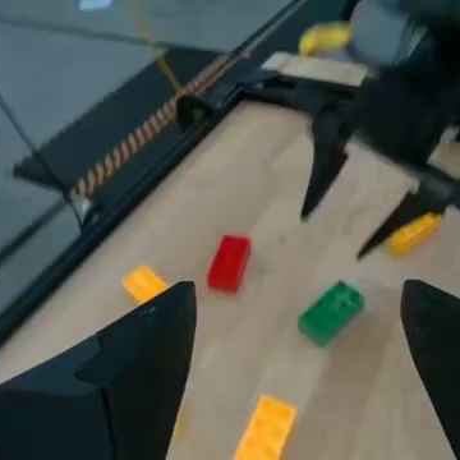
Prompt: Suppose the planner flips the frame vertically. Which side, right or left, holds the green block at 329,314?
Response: Right.

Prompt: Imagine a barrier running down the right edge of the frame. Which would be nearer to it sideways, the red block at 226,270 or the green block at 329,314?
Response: The green block.

